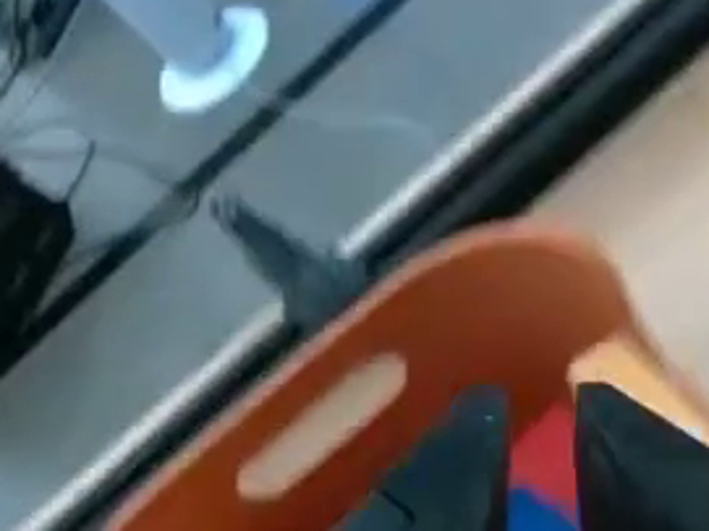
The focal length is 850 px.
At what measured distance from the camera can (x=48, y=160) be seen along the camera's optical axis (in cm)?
214.2

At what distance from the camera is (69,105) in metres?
2.222

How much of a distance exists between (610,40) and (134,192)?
5.615ft

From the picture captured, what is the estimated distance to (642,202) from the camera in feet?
0.834

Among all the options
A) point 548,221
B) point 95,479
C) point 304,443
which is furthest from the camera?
point 95,479

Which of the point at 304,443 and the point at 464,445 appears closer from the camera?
the point at 464,445

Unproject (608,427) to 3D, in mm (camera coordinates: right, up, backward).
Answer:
(27, -17, -87)

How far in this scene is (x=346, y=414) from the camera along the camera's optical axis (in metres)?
0.199

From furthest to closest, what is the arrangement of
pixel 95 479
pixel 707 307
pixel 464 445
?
pixel 95 479
pixel 707 307
pixel 464 445

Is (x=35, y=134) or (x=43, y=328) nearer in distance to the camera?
(x=43, y=328)

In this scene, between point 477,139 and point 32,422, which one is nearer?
point 477,139

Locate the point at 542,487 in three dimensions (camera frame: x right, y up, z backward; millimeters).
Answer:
(43, -51, -188)

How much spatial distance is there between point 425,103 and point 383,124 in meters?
0.089

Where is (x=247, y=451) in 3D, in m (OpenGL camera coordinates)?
(-0.024, -0.042, -0.194)

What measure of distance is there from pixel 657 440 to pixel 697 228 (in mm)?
175

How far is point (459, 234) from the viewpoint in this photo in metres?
0.270

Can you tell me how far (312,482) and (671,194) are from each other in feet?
0.450

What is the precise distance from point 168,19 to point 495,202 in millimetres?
1673

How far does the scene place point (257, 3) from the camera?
6.545 feet

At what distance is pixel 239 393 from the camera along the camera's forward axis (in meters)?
0.276

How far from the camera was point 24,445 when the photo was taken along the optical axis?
5.489 ft

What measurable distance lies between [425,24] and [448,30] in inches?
2.43

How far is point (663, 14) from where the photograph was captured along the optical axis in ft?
0.867
